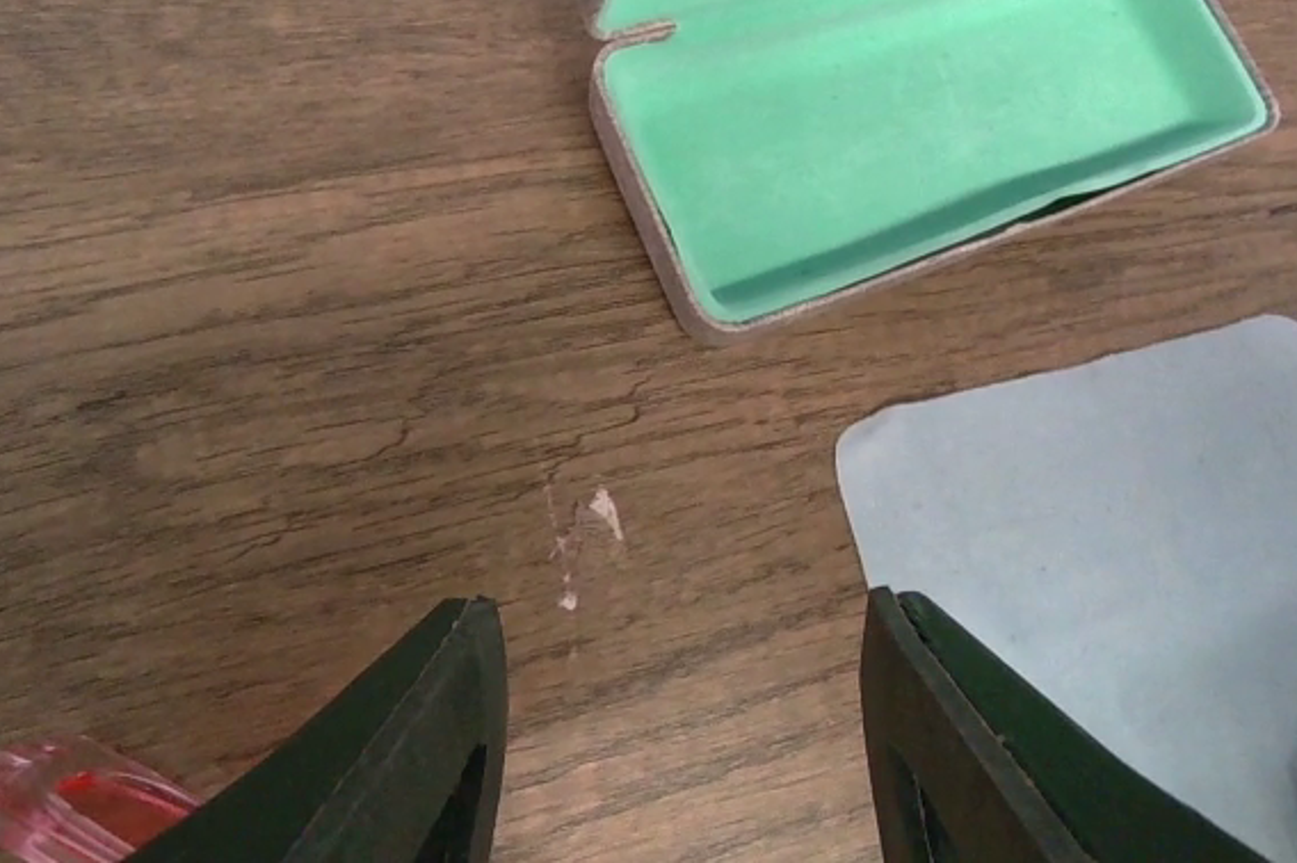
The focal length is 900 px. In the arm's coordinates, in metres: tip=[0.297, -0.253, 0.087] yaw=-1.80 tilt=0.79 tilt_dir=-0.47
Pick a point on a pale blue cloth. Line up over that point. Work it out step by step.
Pale blue cloth: at (1129, 544)
Spot straight below the gripper: (593, 638)
Offset right in the picture ≈ 0.117 m
Offset up in the picture ≈ 0.018 m
Picture right, in the arm's axes = (cos(yaw), sin(yaw)) = (cos(-1.80), sin(-1.80)) = (-0.227, -0.974)
Picture up, in the arm's axes = (-sin(yaw), cos(yaw)) = (0.974, -0.227)
Move = offset right × picture right + offset up × picture up = 0.117 × (-0.227, -0.974) + 0.018 × (0.974, -0.227) = (-0.009, -0.118) m
Target = tip + move = (0.297, -0.253) + (-0.009, -0.118) = (0.288, -0.371) m
Distance to move = √((-0.009)² + (-0.118)²) = 0.118 m
Already lined up (within 0.02 m)? 0.118 ≥ 0.02, so no
